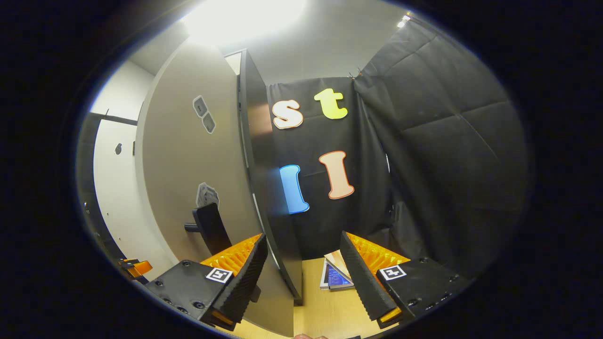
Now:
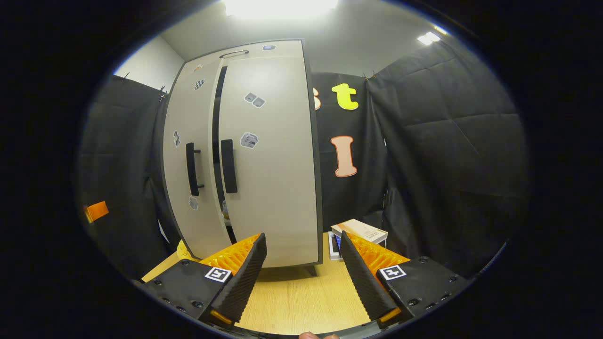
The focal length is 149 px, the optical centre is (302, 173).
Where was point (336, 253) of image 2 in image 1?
[326, 284]
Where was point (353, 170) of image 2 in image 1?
[350, 189]
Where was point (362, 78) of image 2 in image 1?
[348, 78]
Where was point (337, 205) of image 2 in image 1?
[334, 230]
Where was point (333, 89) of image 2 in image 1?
[316, 98]
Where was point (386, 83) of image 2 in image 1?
[374, 80]
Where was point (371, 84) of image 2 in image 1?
[359, 84]
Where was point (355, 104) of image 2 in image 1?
[343, 111]
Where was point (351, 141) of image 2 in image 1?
[343, 157]
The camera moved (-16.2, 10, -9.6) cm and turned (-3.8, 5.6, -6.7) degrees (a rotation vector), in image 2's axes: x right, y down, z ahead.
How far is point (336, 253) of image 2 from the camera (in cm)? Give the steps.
Same point in image 1: (326, 284)
Lens distortion: too large to triangulate
Estimated depth ≈ 59.1 cm
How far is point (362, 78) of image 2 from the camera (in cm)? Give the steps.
Same point in image 1: (348, 78)
Lens distortion: too large to triangulate
Estimated depth ≈ 101.7 cm
